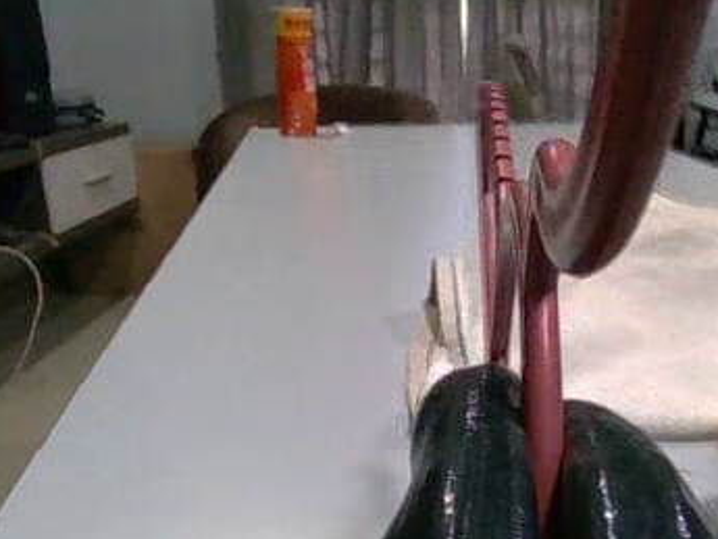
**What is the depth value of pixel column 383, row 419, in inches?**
15.8 inches

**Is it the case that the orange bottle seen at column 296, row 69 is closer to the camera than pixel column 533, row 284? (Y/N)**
N

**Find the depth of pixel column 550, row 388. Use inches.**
3.3 inches

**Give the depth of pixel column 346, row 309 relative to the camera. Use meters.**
0.544 meters

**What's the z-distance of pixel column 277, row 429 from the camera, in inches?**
15.7 inches

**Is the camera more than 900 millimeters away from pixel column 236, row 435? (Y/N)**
N

